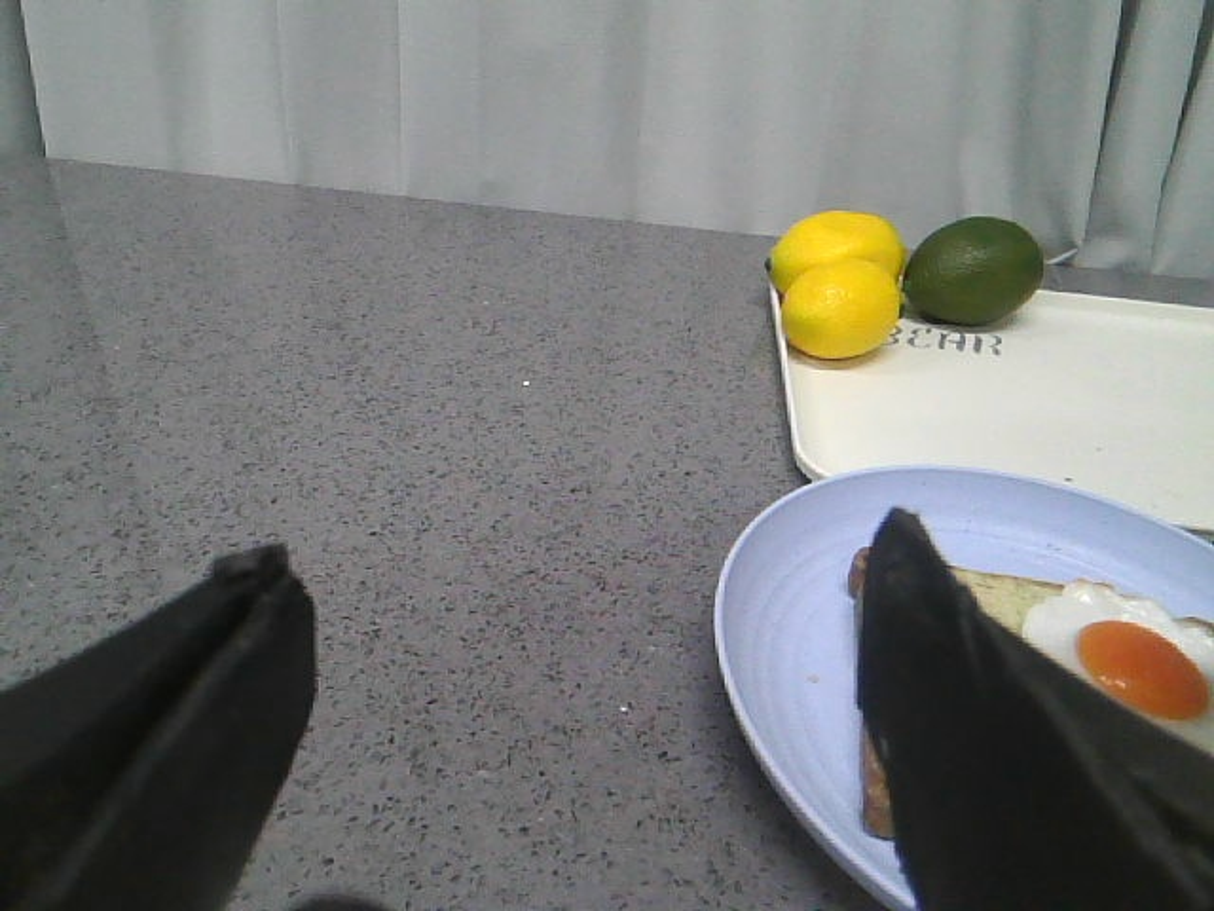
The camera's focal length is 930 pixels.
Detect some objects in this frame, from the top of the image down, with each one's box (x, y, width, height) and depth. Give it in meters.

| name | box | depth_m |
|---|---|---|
| yellow lemon | [768, 211, 139, 83] | 0.566 |
| yellow lemon | [780, 258, 121, 101] | 0.514 |
| white cutting board | [770, 290, 444, 243] | 0.527 |
| light blue plate | [715, 467, 499, 444] | 0.339 |
| toast slice | [848, 548, 214, 291] | 0.338 |
| fried egg | [1021, 581, 193, 172] | 0.300 |

